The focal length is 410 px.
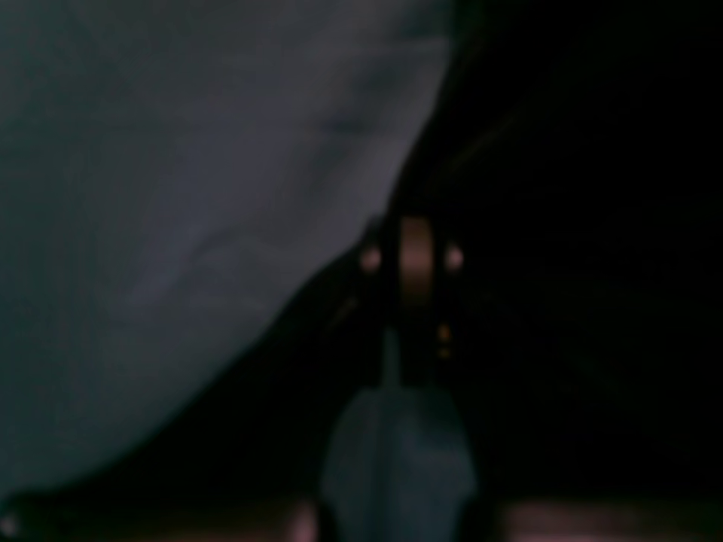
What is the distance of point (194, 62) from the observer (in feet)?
0.469

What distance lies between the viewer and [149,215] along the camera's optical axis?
152 millimetres

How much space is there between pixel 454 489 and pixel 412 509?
0.017 meters

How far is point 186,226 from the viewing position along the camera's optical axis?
5.85 inches

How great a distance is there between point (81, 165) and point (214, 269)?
0.201 ft

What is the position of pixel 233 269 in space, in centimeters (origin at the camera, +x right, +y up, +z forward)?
(-4.3, 0.1, 14.6)

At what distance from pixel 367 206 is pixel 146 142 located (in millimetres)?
81

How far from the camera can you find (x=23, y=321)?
6.65 inches

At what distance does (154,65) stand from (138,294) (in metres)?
0.079

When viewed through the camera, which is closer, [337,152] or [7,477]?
[337,152]

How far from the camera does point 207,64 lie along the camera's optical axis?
142mm

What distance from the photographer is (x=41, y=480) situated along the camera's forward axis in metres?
0.174

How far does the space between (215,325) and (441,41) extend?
0.119 m

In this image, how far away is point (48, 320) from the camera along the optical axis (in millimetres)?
166

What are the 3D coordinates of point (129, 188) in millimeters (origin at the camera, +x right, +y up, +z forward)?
(-80, 29, 153)

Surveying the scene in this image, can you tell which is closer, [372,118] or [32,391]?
[372,118]

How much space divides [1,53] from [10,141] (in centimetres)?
3.2

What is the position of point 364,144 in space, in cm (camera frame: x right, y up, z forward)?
(0.1, 4.0, 13.1)

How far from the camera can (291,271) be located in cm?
14.1

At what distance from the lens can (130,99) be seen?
15.0 centimetres

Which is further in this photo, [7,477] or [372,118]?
[7,477]
